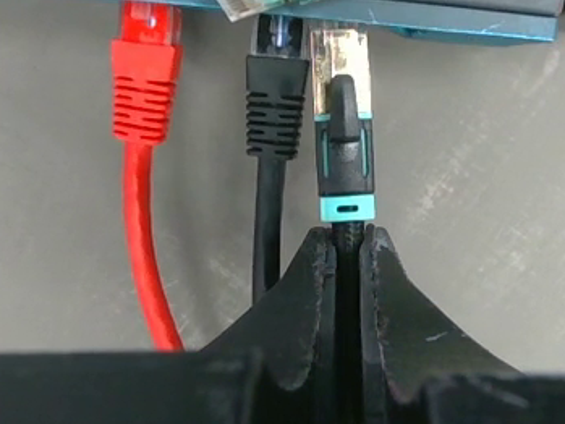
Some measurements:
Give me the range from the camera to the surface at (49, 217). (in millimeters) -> 175
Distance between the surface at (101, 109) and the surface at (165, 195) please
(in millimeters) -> 28
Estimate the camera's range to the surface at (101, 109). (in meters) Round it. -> 0.17
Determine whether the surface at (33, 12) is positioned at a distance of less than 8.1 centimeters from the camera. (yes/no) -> no
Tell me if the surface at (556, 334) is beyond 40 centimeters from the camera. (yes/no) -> no
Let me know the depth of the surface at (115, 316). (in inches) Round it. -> 7
